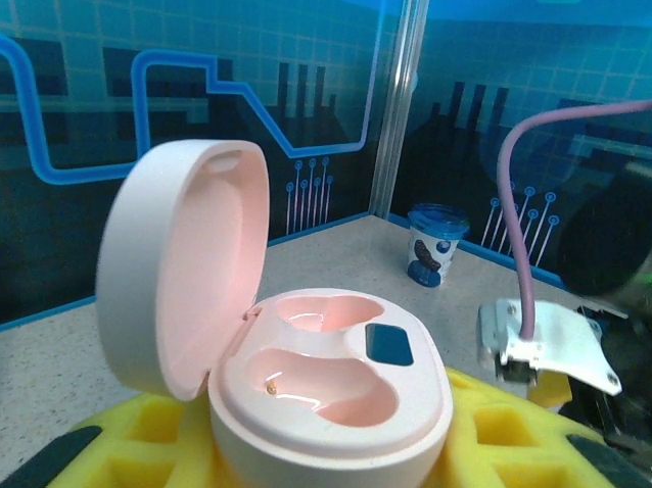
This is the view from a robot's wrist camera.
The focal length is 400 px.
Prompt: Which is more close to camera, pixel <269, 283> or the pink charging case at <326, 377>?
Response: That would be the pink charging case at <326, 377>.

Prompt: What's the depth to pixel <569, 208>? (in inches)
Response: Its depth is about 27.5 inches.

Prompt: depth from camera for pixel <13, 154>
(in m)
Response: I'd estimate 0.411 meters.

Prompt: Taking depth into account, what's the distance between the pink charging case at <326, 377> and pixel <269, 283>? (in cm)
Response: Straight line: 52.3 centimeters.

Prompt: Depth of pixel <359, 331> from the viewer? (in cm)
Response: The camera is 7.6 centimeters from pixel <359, 331>.

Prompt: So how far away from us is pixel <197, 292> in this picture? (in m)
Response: I'd estimate 0.074 meters.

